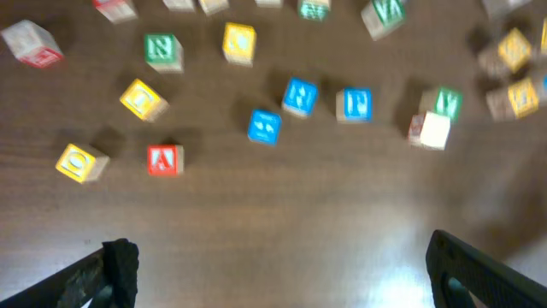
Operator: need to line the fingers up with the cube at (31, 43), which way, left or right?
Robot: left
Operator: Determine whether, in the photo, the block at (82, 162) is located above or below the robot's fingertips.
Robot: above
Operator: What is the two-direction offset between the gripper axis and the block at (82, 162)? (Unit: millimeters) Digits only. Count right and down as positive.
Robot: -199, 61
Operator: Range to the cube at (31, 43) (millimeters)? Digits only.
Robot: 281
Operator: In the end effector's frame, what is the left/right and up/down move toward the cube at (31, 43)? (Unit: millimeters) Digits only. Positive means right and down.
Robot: -247, -51
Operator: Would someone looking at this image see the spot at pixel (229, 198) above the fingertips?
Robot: yes
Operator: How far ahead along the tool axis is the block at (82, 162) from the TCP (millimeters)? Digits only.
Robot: 182
